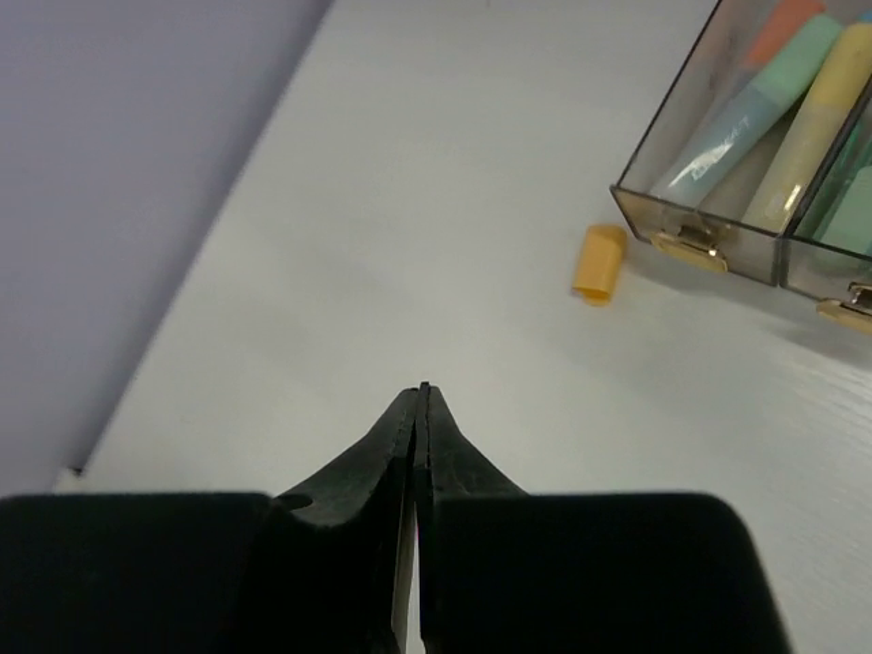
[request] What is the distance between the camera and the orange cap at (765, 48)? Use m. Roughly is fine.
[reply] 0.28
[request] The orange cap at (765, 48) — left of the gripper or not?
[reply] No.
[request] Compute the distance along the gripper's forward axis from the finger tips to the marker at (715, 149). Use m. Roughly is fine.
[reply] 0.16
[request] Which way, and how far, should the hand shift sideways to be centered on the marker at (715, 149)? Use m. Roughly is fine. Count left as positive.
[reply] -0.15
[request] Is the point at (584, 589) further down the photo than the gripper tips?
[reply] Yes.
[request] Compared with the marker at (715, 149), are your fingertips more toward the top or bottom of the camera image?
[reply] Bottom.
